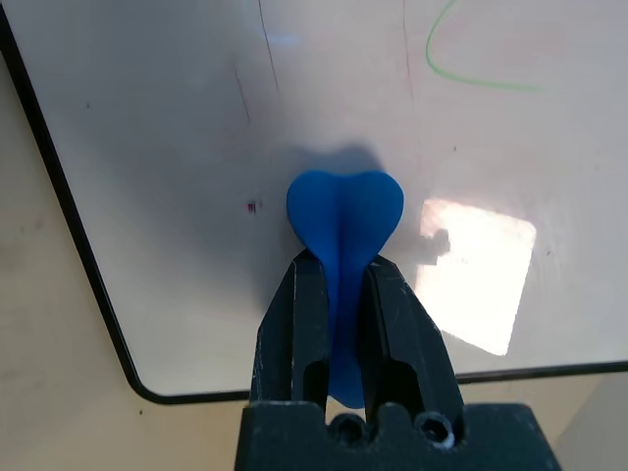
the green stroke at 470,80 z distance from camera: 11 cm
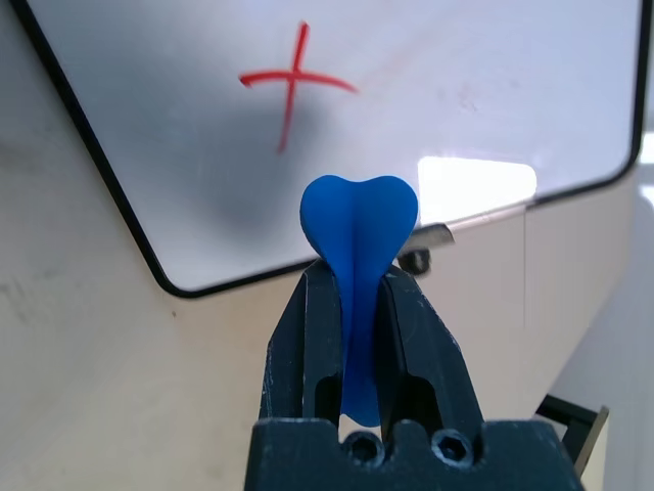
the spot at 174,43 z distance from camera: 14 cm
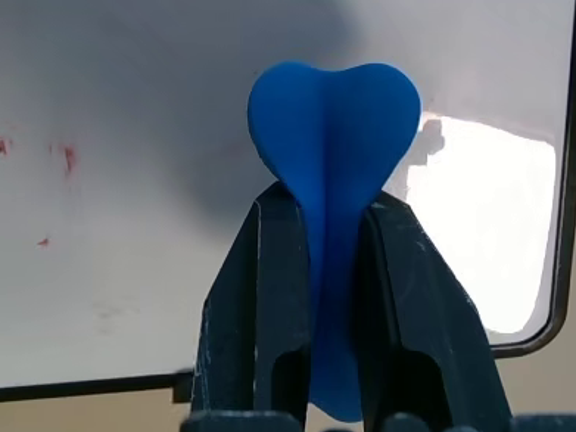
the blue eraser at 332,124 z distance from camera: 11 cm
